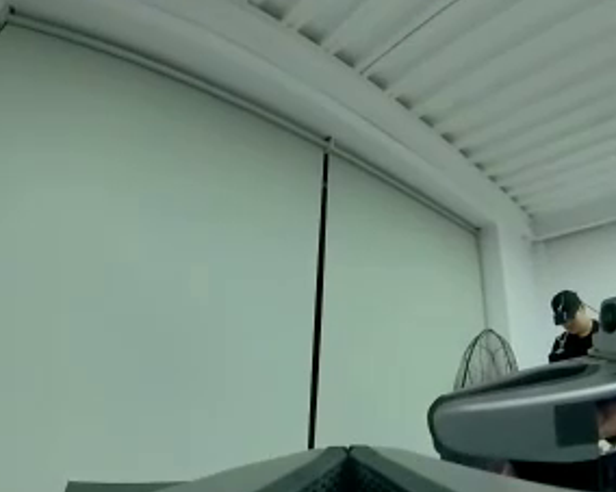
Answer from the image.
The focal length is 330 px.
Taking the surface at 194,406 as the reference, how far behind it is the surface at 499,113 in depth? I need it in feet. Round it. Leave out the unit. 3
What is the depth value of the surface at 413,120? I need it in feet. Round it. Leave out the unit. 7
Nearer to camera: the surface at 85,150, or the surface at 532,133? surface at 85,150
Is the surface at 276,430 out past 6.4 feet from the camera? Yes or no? No.
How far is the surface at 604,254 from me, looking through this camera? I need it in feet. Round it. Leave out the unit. 8
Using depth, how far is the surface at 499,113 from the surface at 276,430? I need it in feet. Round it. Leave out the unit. 7
